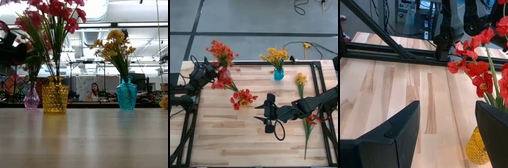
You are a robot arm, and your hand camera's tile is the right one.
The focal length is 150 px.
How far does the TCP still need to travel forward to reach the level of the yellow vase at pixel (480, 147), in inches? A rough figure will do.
6

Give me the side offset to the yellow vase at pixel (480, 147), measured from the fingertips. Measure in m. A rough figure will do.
0.08 right

